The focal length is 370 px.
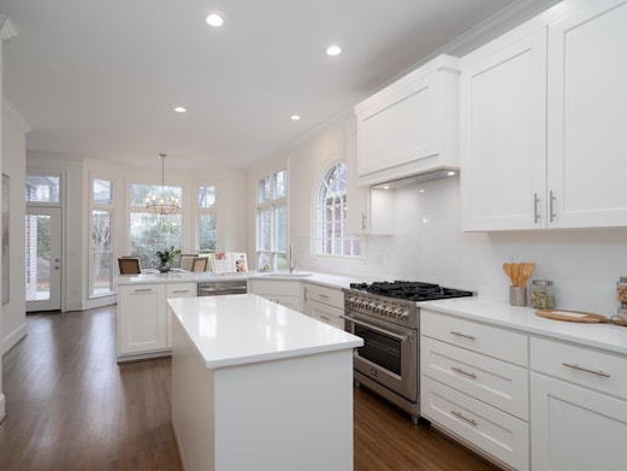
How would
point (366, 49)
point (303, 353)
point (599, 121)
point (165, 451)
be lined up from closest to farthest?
point (303, 353), point (599, 121), point (165, 451), point (366, 49)

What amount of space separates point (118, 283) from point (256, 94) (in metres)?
2.50

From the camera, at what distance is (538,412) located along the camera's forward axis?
6.41 feet

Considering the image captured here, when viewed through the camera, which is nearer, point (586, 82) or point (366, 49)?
point (586, 82)

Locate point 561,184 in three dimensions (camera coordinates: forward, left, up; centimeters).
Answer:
(208, -132, 27)

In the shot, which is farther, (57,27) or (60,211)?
(60,211)

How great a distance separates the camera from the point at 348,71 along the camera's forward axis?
11.4 feet

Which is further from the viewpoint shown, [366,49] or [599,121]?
[366,49]

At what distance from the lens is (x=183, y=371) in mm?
2104

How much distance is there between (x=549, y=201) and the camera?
2133 millimetres

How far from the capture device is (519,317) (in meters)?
2.19

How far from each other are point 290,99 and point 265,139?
5.65ft

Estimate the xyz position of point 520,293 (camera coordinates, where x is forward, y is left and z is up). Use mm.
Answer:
(2525, -1344, -377)

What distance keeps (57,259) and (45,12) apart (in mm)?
5407

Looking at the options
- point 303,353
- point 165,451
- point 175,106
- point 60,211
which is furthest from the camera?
point 60,211

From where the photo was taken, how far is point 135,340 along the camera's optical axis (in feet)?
12.9

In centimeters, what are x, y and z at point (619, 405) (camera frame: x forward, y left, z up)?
(166, -128, -71)

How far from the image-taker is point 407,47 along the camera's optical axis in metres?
3.06

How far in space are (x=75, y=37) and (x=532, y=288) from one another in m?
3.75

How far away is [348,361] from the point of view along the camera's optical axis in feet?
5.27

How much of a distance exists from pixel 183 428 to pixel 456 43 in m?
3.32

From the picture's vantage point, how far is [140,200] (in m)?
7.93

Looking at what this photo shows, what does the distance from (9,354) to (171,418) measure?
280 cm
